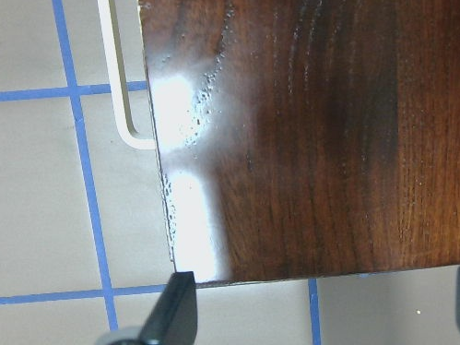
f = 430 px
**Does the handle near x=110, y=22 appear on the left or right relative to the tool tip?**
To bring the tool in line with the handle near x=110, y=22, nudge it left.

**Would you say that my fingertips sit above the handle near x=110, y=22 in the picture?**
No.

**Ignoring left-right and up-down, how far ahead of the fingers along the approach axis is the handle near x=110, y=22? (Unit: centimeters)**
The forward offset of the handle near x=110, y=22 from the gripper's fingertips along the gripper's pointing direction is 14.3 cm.

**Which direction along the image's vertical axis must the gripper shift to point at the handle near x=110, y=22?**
In the camera picture, the vertical way to aim at the handle near x=110, y=22 is up.

